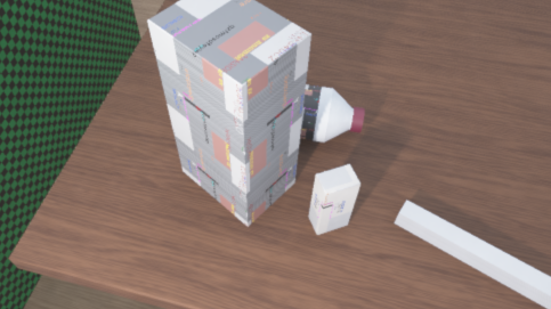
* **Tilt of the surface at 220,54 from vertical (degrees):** 90
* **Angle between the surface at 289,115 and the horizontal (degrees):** 90
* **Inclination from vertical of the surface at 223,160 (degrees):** 0
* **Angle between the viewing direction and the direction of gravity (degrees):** 36
